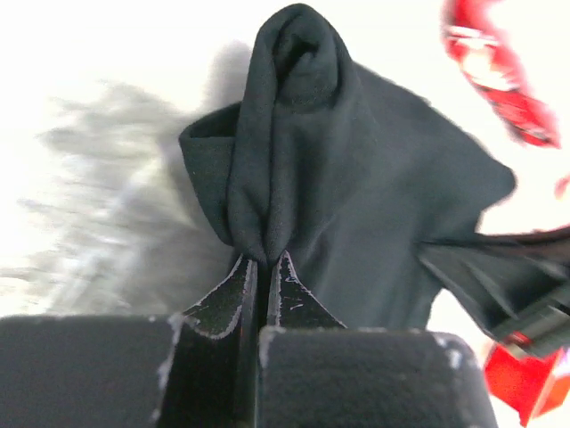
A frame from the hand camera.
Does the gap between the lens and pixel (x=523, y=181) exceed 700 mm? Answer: No.
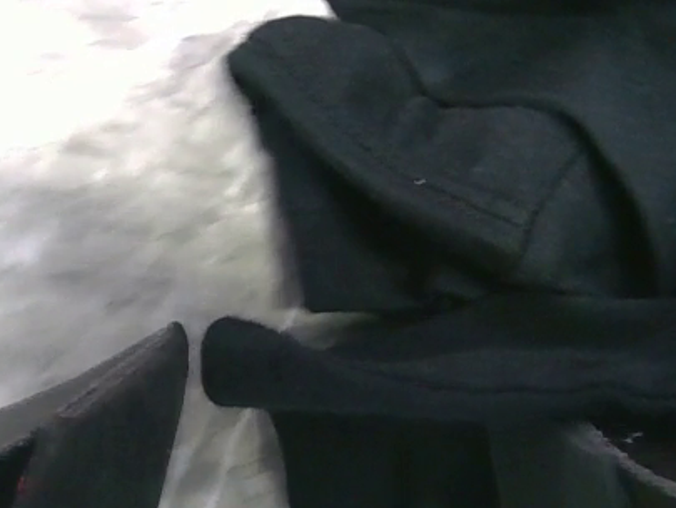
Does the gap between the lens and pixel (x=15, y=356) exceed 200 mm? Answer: No.
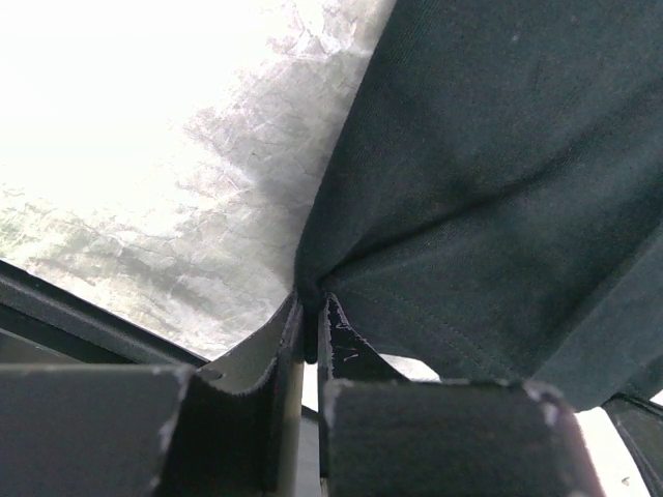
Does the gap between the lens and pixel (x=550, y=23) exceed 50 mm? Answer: Yes.
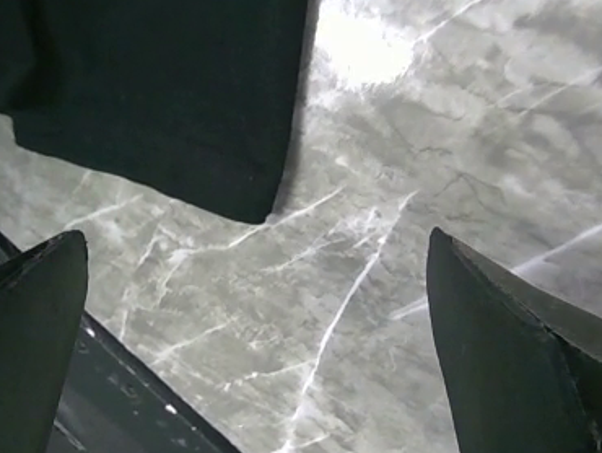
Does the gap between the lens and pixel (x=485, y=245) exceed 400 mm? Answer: No.
